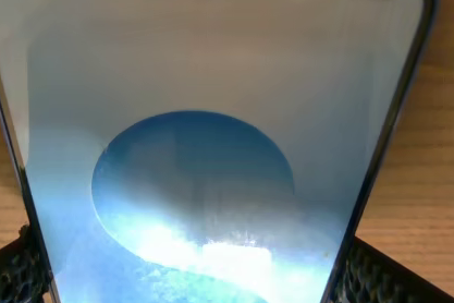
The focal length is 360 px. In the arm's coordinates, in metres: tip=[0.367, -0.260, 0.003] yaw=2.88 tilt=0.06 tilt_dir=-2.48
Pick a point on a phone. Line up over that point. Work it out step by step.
Phone: at (201, 64)
Going straight down, the gripper lands at: (187, 255)
Offset right in the image ≈ 0.003 m
Offset up in the image ≈ 0.052 m
Image right, in the arm's axes = (cos(yaw), sin(yaw)) = (cos(2.88), sin(2.88)) = (-0.966, 0.259)
Image up, in the arm's axes = (-sin(yaw), cos(yaw)) = (-0.259, -0.966)
Move = offset right * image right + offset up * image up = 0.003 * (-0.966, 0.259) + 0.052 * (-0.259, -0.966) = (-0.016, -0.049) m
Target = tip + move = (0.367, -0.260) + (-0.016, -0.049) = (0.351, -0.309) m
Distance to move = sqrt((-0.016)^2 + (-0.049)^2) = 0.052 m
Lined up before the move (within 0.02 m)? 0.052 >= 0.02, so no
